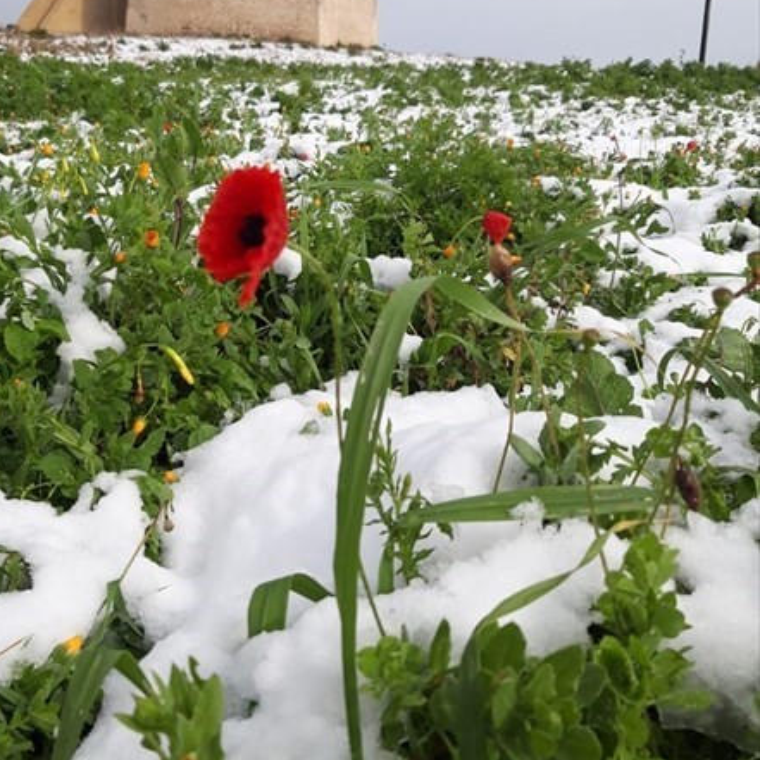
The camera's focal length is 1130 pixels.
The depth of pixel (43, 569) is 71.8 centimetres.
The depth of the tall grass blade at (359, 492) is 43.6 centimetres.
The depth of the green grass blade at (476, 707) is 46.1 centimetres.
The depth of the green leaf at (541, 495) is 55.3 centimetres.
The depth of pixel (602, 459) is 61.7 centimetres.
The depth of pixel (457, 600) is 55.4 centimetres.
